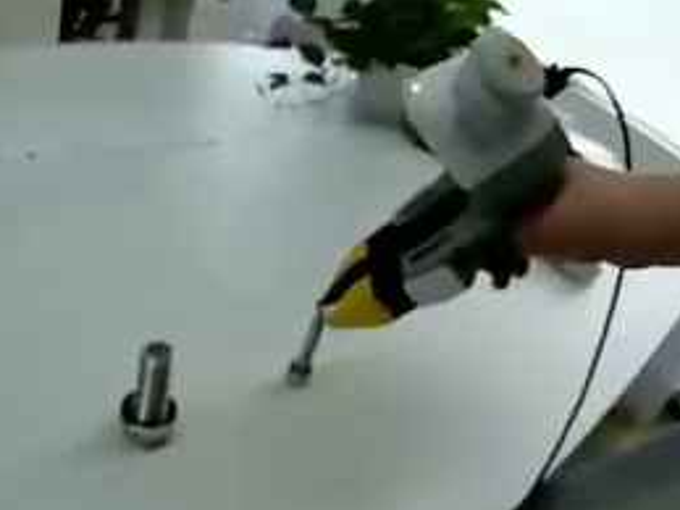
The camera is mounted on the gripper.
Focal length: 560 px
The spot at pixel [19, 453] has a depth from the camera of 26.6cm.
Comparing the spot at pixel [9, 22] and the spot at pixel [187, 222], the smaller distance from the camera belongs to the spot at pixel [187, 222].
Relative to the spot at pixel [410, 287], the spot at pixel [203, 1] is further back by 286.3cm.
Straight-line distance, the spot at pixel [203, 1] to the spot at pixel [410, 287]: 338.7cm.
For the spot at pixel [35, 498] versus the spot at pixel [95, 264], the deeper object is the spot at pixel [95, 264].
